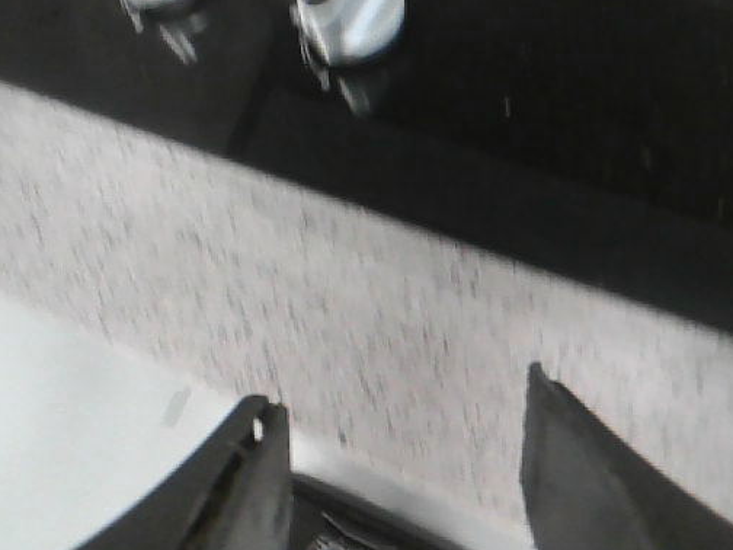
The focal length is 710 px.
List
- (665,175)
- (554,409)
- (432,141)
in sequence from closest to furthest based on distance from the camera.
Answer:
(554,409) → (665,175) → (432,141)

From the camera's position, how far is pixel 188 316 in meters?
0.280

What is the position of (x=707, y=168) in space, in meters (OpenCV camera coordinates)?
(0.120, -0.038, 0.248)

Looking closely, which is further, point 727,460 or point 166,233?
point 166,233

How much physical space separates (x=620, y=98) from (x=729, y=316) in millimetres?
88

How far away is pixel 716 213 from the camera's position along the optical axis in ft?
0.800

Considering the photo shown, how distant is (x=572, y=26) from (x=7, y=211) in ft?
0.805

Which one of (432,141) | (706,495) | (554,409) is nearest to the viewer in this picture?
(554,409)

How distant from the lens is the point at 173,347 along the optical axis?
0.910 ft

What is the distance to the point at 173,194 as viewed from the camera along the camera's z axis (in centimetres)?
29.6

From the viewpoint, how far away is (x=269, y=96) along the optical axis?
296 millimetres

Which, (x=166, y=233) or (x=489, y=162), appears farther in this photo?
(x=166, y=233)

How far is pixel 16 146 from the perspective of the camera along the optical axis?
1.050ft

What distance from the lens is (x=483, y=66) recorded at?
0.278m

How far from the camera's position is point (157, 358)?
0.910ft

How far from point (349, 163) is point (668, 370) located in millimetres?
137

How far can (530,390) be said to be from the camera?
0.384 feet

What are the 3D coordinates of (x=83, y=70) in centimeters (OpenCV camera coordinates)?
(-12.5, -9.1, 32.0)

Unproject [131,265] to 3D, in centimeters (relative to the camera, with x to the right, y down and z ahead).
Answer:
(-9.4, -0.4, 29.0)

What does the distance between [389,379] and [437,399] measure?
0.019 meters

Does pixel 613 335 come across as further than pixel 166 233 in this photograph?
No
